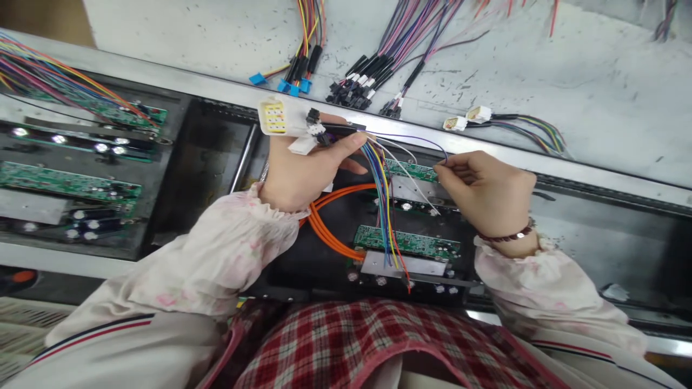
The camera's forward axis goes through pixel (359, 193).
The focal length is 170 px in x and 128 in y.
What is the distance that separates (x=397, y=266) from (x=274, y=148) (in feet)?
0.749

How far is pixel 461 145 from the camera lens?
256mm

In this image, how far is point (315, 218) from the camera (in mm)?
225

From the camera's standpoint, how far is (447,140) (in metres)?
0.256

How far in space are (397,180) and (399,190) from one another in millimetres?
18

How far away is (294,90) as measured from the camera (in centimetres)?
24.2

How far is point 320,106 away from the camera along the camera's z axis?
0.231 meters

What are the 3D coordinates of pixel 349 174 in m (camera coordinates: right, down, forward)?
(-0.014, -0.036, 0.245)

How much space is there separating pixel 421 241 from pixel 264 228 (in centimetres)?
21.8

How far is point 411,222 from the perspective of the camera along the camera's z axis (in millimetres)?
254

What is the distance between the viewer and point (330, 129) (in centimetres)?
15.9

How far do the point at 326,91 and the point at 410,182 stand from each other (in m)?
0.229

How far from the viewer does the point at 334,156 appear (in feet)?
0.463

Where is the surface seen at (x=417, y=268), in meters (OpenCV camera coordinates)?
(0.079, 0.135, 0.228)

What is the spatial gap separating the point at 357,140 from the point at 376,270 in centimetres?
21.2

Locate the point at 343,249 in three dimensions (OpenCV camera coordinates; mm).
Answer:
(-21, 102, 231)

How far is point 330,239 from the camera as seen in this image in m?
0.228

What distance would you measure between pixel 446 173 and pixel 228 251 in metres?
0.233
